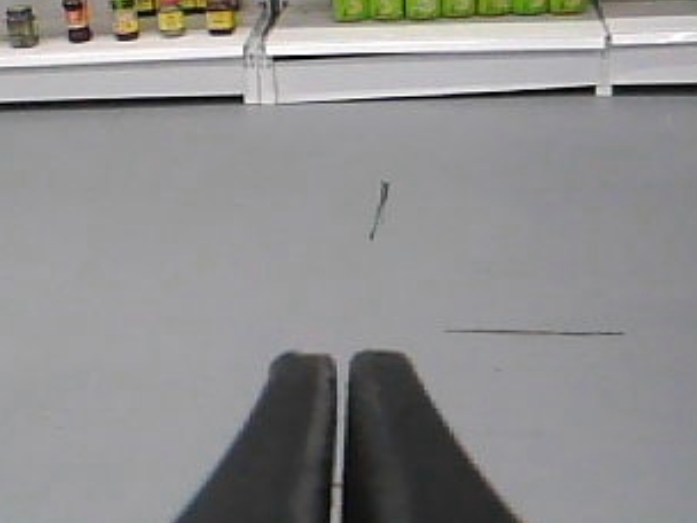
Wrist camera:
**How far is point (379, 191) from where the picture was taken? A rough figure will do.**
8 feet.

**Compare the depth of point (567, 430) and point (349, 79); which is closer to the camera?**
Point (567, 430).

**In terms of distance to the camera, which is greater: point (67, 244) or point (471, 122)?**
Point (471, 122).

**How far is point (567, 430) located from point (349, 79)? A rough figure will do.**
5 feet.

**Give me the direct distance from point (67, 244) to point (379, 191). A rough figure will do.**
2 feet.

**distance camera point (597, 97)
A rough figure will do.**
10 feet.

